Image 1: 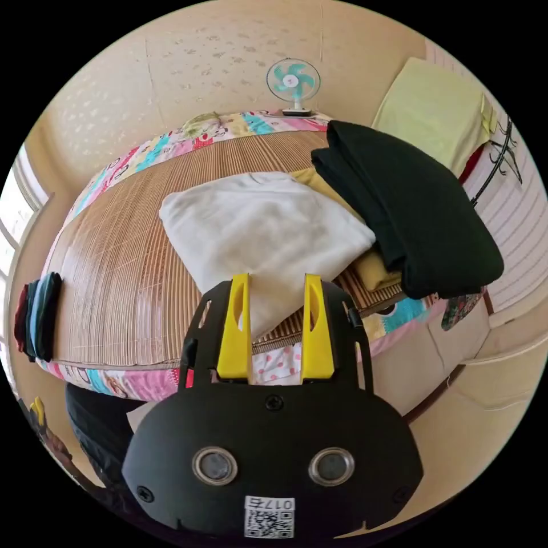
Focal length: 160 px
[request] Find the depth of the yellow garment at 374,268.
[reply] 20.9 centimeters.
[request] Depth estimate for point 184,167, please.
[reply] The depth is 42.4 centimeters.
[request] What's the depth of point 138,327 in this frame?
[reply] 20.5 centimeters, roughly.
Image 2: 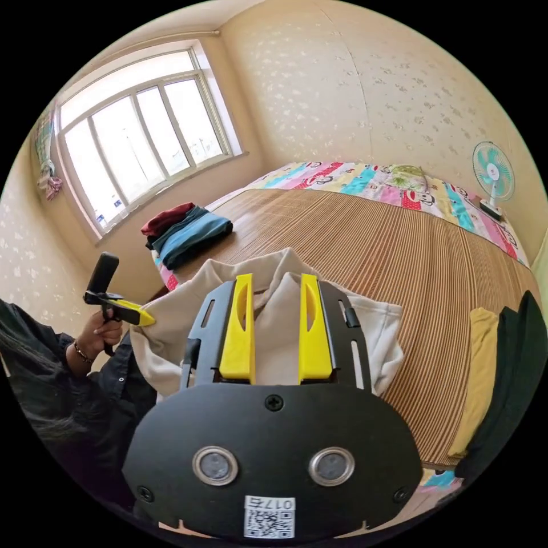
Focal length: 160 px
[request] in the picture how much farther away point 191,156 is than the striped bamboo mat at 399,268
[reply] The gap is 88.5 centimeters.
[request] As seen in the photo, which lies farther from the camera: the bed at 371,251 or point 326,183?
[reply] It's point 326,183.
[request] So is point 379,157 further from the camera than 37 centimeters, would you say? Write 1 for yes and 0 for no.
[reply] 1
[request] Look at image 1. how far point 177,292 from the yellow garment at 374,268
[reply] Around 30.8 centimeters.
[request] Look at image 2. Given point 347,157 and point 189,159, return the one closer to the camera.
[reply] Point 347,157, by the look of it.
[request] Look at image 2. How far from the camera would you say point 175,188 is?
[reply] Close to 118.3 centimeters.
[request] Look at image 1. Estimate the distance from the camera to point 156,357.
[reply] 18.6 centimeters from the camera.
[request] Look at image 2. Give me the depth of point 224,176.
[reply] Roughly 142.4 centimeters.
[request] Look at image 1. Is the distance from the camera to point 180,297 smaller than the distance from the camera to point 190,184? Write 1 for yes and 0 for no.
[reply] 1
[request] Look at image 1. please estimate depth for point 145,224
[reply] Depth: 30.9 centimeters.
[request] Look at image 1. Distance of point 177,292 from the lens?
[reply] Roughly 23.1 centimeters from the viewpoint.
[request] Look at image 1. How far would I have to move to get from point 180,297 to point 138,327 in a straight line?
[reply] I get 9.7 centimeters.
